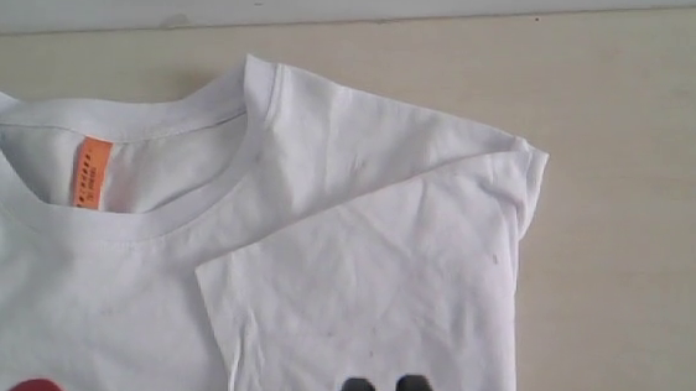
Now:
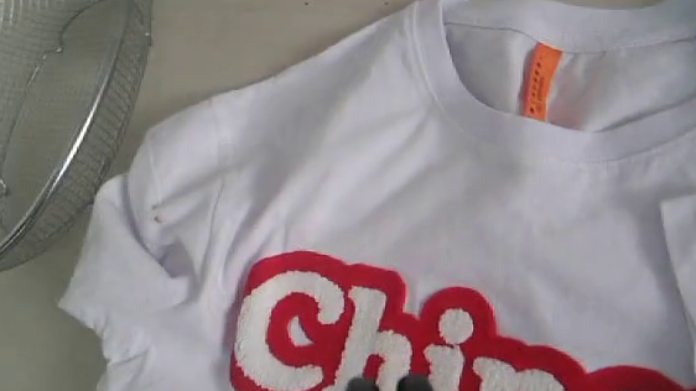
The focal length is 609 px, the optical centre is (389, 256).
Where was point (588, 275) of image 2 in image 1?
[146, 341]
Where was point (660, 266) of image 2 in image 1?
[202, 322]
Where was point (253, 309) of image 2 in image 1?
out of view
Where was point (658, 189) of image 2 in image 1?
[198, 256]
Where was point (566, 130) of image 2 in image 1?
[115, 214]
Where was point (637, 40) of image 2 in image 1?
[170, 130]
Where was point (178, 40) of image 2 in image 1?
out of view
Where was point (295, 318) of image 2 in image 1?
out of view
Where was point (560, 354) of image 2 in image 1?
out of view
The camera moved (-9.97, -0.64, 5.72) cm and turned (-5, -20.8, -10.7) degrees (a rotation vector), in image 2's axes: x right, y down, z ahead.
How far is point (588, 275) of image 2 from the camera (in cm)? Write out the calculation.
In image 1: (146, 341)
Lens distortion: small
Without the rotation = (146, 341) rotated by (5, 20.8, 10.7) degrees = (373, 260)
Parallax in x = 373 - 588 = -215 px
Pixels from centre = 373 - 389 = -16 px
Depth = (focal length * move right - pixels from centre * move ahead) / parallax = (609 * (-9.97) - (-16) * 5.72) / (-215) = (-6071.73 - (-91.52)) / (-215) = -5980.21 / (-215) = 27.8 cm
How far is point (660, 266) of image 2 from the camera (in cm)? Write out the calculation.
In image 1: (202, 322)
Lens distortion: small
Without the rotation = (202, 322) rotated by (5, 20.8, 10.7) degrees = (424, 253)
Parallax in x = 424 - 660 = -236 px
Pixels from centre = 424 - 389 = 35 px
Depth = (focal length * move right - pixels from centre * move ahead) / parallax = (609 * (-9.97) - 35 * 5.72) / (-236) = (-6071.73 - 200.2) / (-236) = -6271.93 / (-236) = 26.6 cm
